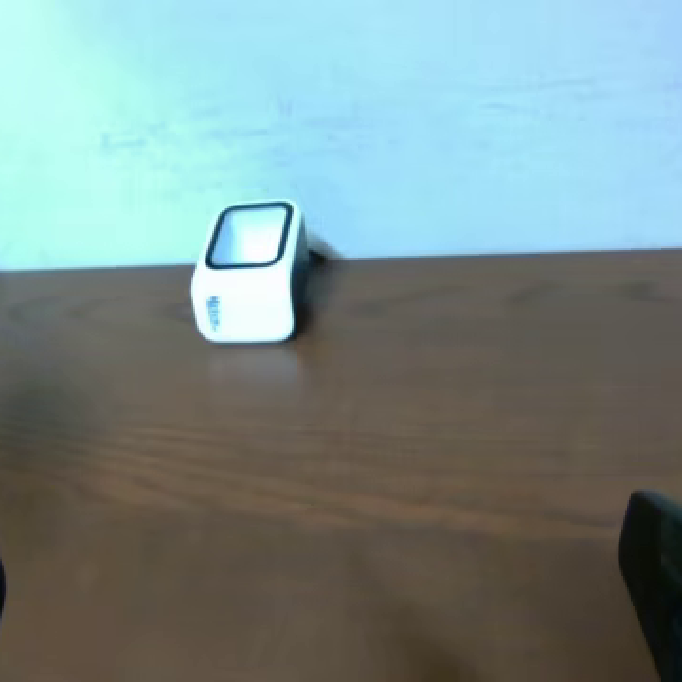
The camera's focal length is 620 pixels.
does the gripper's pointing line pass within 44 mm of the white barcode scanner
(yes/no)
=> no
